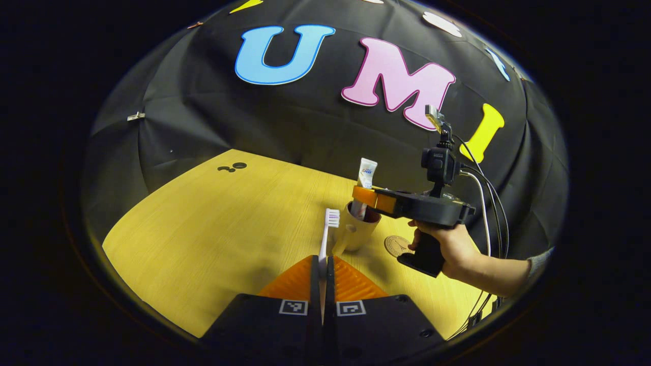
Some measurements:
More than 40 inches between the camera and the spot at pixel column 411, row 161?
Nope.
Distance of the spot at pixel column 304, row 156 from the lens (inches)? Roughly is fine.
About 24 inches.
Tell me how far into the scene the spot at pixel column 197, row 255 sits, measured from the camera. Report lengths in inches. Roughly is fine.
About 8 inches.
